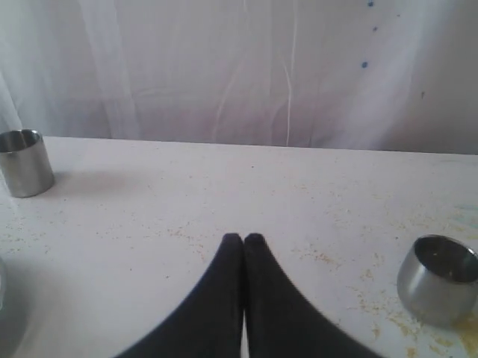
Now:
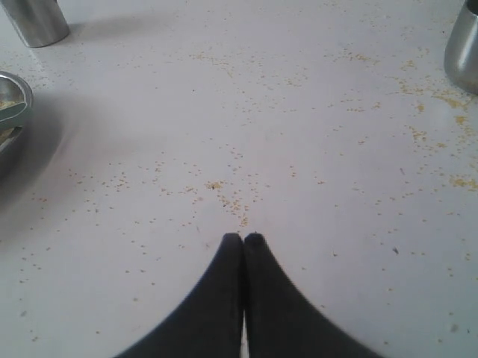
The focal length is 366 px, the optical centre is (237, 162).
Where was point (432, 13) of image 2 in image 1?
[386, 214]
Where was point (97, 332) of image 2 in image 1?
out of view
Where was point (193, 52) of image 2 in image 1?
[172, 226]
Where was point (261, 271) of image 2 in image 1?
on the gripper
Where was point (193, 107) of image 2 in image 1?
[164, 301]
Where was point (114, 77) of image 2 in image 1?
[91, 249]
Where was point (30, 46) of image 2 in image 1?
[12, 195]
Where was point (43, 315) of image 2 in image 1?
out of view
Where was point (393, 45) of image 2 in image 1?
[353, 246]
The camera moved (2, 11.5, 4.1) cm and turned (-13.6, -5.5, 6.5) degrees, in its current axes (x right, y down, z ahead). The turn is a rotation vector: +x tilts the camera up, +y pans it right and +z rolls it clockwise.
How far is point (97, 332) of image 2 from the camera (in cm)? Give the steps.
Same point in image 1: out of view, so can't triangulate
Depth by eye: about 22.3 cm
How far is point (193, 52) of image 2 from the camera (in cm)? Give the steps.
Same point in image 1: (172, 226)
Lens distortion: small
Without the rotation = (172, 226) rotated by (13.6, 5.5, -6.5) degrees = (211, 143)
Shift in y = 143 - 52 = 91 px
Pixels from centre = 143 - 162 = -19 px
Depth = (focal length * move down - pixels from centre * move ahead) / shift = (366 * 11.5 - (-19) * 4.1) / 91 = (4209 - (-77.9)) / 91 = 4286.9 / 91 = 47.1 cm
